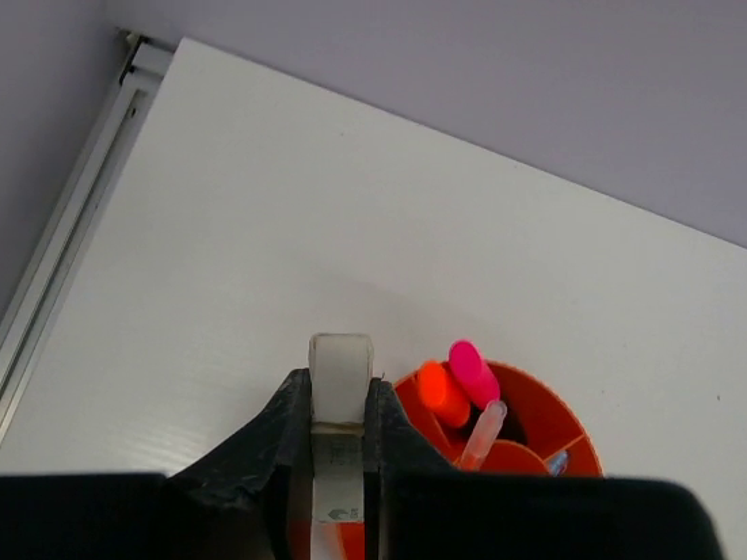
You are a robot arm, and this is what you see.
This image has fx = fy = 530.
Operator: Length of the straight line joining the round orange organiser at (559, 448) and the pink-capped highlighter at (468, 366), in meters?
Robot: ~0.08 m
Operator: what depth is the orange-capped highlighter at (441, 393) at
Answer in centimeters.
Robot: ~26 cm
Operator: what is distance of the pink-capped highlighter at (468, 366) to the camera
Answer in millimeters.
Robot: ~263 mm
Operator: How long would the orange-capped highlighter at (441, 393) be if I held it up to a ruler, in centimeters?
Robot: ~3 cm
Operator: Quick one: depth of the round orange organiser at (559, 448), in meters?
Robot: ~0.29 m
